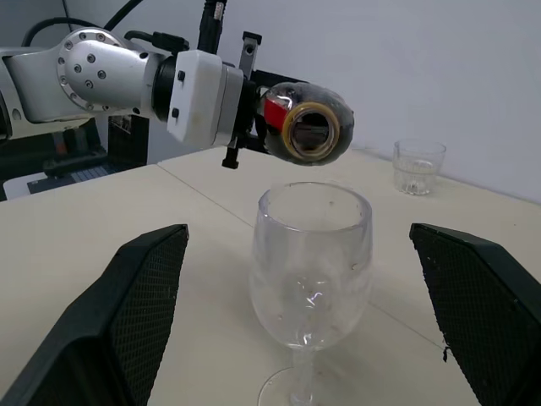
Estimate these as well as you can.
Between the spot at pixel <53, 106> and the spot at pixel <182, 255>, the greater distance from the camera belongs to the spot at pixel <53, 106>.
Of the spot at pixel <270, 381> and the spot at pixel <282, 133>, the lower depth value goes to the spot at pixel <282, 133>.
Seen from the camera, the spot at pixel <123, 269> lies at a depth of 6.8 cm.
